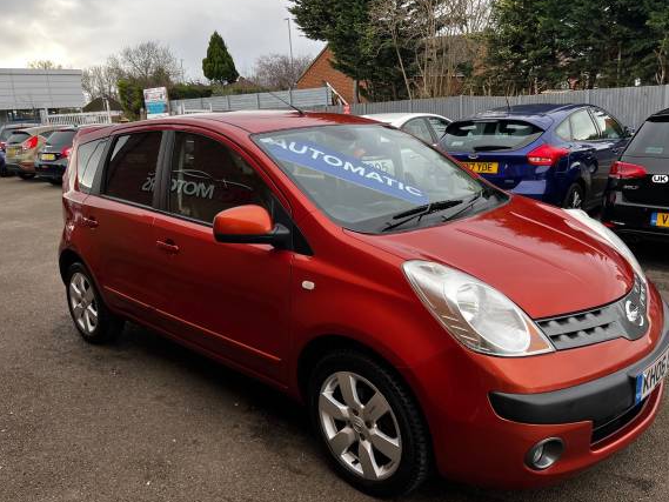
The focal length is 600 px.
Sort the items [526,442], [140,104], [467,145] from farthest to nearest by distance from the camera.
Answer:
[140,104]
[467,145]
[526,442]

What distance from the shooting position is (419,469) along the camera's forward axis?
235cm

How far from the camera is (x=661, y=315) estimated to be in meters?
2.68

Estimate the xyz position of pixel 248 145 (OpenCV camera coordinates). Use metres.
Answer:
(-0.43, -0.53, 3.02)

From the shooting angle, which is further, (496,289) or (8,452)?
(8,452)

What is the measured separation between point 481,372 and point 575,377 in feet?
1.12

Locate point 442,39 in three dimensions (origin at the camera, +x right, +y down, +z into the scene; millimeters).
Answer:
(3461, -6772, 19234)

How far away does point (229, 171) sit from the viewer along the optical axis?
3102 mm

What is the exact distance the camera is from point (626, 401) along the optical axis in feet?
7.43

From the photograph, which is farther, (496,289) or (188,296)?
(188,296)

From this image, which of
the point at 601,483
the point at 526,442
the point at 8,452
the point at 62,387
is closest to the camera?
the point at 526,442

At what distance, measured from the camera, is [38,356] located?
14.3 feet

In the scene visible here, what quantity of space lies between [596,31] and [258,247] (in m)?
16.5

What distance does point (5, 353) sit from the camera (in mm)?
4443

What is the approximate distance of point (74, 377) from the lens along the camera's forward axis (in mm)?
3972

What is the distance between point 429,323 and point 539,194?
4.59 m

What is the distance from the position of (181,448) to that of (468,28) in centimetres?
1813

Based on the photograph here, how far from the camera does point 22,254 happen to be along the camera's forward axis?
7.68 metres

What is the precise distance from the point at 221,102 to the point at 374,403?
34.9 meters

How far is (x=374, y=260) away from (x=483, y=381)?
63 cm

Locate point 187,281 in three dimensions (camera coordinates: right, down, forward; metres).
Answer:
(-0.80, 0.17, 3.27)

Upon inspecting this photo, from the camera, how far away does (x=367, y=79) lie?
23768 mm

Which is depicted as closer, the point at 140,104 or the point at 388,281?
the point at 388,281
